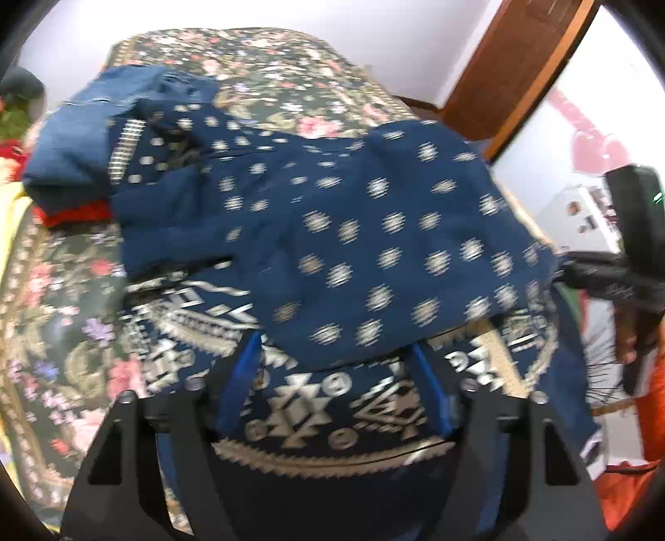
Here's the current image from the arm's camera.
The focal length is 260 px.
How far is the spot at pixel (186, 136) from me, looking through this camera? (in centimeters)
The depth of the spot at pixel (186, 136) is 16.6 centimetres.

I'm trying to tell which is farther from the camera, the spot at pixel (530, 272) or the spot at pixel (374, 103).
Ranking the spot at pixel (530, 272) and the spot at pixel (374, 103) by depth, the farther comes out as the spot at pixel (374, 103).

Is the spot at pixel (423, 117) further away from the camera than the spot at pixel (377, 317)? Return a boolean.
True

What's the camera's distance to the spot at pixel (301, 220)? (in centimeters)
Along the camera's viewing axis, the spot at pixel (301, 220) is 14.5 centimetres out.

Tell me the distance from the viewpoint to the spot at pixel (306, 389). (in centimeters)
Measured from the camera, the spot at pixel (306, 389) is 11.9 centimetres away.

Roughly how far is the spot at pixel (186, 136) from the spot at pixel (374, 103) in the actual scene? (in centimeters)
As the crow flies, the spot at pixel (186, 136) to the spot at pixel (374, 103) is 40.8 centimetres.

